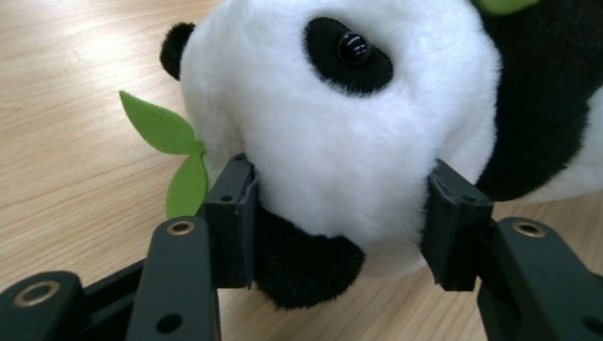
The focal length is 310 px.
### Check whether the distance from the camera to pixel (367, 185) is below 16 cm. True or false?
true

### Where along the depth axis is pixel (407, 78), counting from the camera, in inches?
about 4.0 in

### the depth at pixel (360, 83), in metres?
about 0.102 m

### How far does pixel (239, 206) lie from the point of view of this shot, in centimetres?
about 7.5 cm

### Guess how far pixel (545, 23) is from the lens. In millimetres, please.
about 101 mm

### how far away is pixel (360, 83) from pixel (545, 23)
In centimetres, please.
about 6.4 cm

